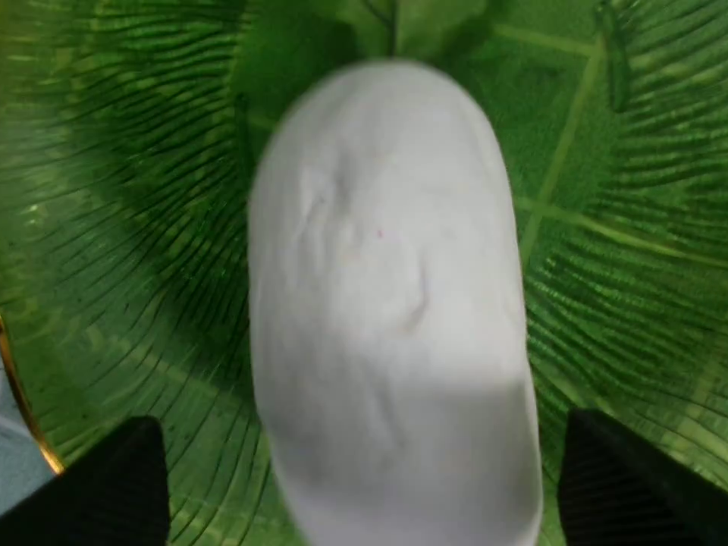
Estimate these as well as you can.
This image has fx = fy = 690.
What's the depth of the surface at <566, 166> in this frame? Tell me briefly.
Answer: Close to 17.0 centimetres.
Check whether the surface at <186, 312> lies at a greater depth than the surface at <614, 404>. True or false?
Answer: True
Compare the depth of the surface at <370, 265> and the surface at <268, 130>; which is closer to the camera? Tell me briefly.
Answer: Closer: the surface at <370, 265>
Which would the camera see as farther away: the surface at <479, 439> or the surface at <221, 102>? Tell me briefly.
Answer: The surface at <221, 102>, by depth.
